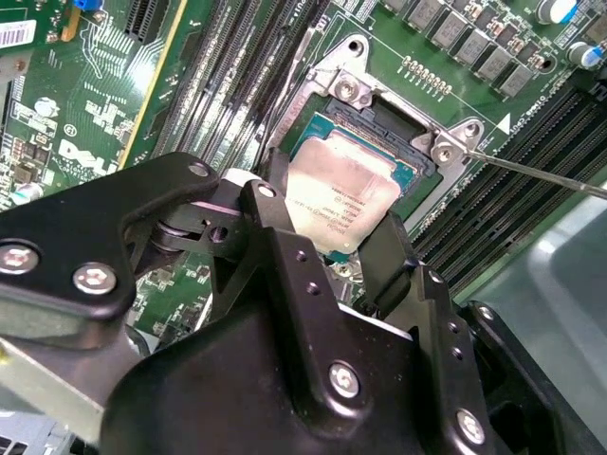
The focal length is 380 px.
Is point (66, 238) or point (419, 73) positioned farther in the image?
point (419, 73)

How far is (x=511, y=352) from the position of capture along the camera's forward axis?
0.100 m

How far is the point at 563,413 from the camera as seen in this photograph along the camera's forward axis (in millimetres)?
86

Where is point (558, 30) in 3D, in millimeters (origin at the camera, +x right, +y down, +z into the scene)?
(88, -67, 128)

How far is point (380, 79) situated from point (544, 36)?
57 mm

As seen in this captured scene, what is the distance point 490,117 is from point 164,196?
125mm

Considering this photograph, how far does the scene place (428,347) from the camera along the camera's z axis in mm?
85

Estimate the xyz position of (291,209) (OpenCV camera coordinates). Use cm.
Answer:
(-0.4, -0.7, 14.9)

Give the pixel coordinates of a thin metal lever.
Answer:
(531, 171)

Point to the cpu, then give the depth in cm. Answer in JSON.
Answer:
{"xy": [346, 185], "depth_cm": 14.4}

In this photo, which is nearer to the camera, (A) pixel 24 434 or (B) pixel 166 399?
(B) pixel 166 399

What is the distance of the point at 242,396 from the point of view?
2.28 inches

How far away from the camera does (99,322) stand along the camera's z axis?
5.8 centimetres

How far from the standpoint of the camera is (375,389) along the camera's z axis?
0.236 ft

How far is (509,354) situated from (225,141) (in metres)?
0.122

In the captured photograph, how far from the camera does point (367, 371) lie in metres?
0.067

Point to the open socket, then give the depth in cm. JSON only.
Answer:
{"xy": [353, 90], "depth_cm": 13.6}

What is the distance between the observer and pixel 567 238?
0.166m

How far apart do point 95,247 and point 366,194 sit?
101 mm

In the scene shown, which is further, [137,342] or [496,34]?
[137,342]
